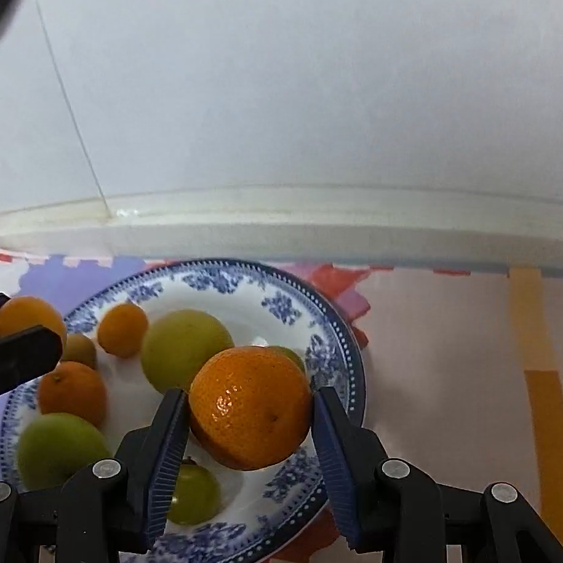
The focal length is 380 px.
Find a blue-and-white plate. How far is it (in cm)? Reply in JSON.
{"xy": [259, 303], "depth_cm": 24.2}
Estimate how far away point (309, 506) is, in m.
0.136
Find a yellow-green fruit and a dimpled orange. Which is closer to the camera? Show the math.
Yellow-green fruit: pixel (181, 342), depth ≈ 18.0 cm
Dimpled orange: pixel (249, 397), depth ≈ 10.6 cm
Comparison: 10.6 < 18.0
Closer: dimpled orange
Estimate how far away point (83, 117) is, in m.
0.245
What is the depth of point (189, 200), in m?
0.274
